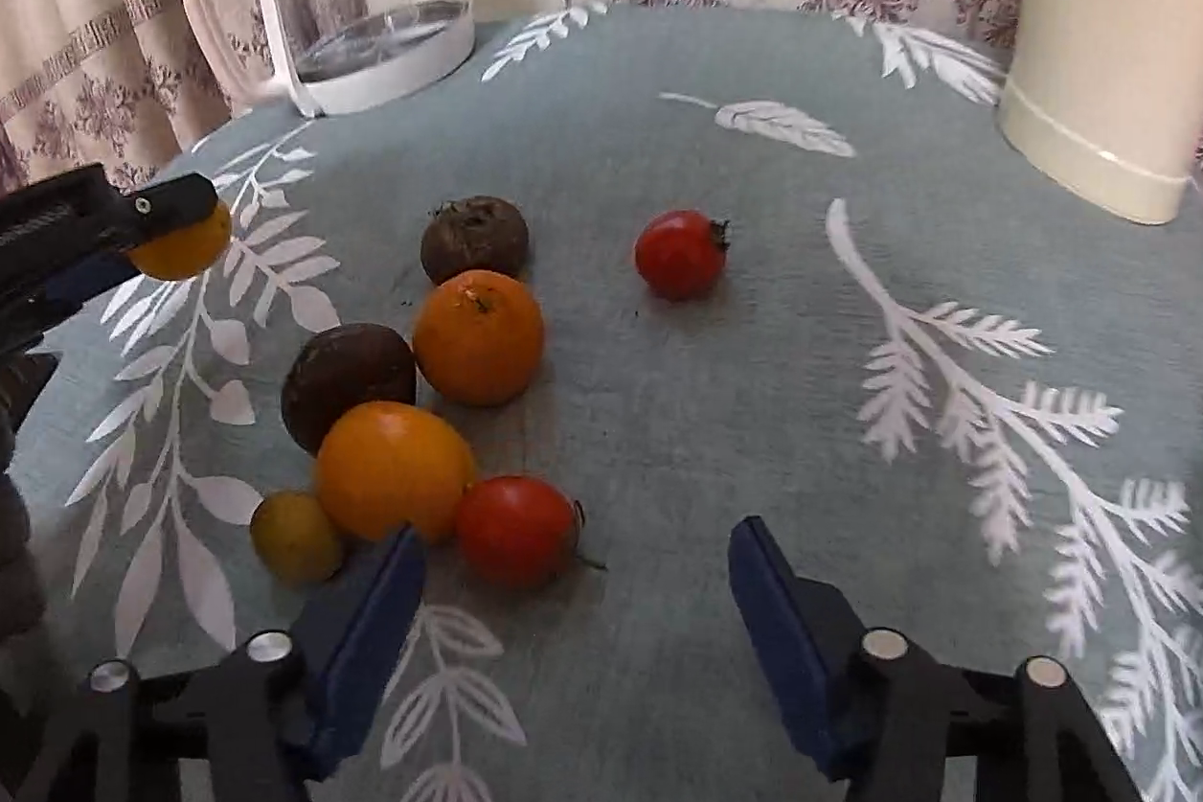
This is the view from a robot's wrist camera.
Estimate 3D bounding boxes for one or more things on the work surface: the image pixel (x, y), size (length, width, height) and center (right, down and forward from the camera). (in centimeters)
red cherry tomato: [514, 532], [2.6, 2.2, 2.0], [-1.8, 3.3, 13.3] cm

